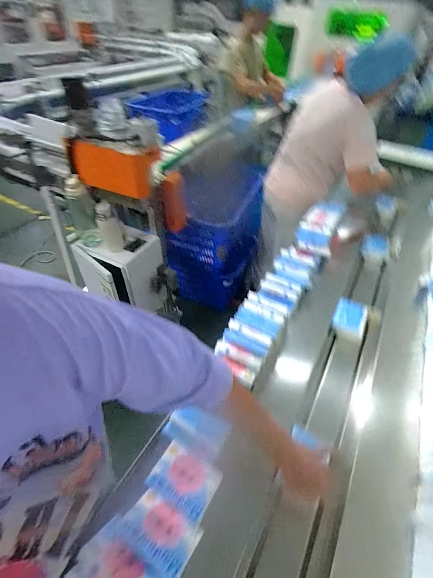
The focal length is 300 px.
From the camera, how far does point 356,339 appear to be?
0.91m

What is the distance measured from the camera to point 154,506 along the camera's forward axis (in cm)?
50.6

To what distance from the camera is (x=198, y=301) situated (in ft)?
6.26

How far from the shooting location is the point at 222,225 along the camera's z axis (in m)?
1.58

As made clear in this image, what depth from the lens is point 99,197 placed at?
3.744ft

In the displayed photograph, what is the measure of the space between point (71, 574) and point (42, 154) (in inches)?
51.05

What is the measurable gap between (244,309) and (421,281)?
72.6 cm

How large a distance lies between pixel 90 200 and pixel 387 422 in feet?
4.16

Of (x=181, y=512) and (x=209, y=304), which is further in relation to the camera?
(x=209, y=304)

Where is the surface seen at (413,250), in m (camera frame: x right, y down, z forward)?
(0.843, -0.164, 1.270)

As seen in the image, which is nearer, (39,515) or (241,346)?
(39,515)

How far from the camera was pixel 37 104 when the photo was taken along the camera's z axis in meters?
1.82

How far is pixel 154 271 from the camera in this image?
143.5 centimetres

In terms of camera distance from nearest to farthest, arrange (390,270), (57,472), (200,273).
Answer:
1. (57,472)
2. (390,270)
3. (200,273)

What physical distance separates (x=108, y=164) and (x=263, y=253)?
40.55 inches

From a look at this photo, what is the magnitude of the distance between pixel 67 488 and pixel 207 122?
2.13 m

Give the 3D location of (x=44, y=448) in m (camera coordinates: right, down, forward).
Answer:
(-0.155, 0.144, 0.267)

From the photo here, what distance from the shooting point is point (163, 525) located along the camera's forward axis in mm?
474

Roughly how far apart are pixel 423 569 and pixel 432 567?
17mm

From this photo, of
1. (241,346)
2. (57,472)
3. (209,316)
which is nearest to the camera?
(57,472)

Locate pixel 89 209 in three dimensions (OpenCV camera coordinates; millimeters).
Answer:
(-503, -314, 1176)

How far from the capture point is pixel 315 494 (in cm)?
57.6
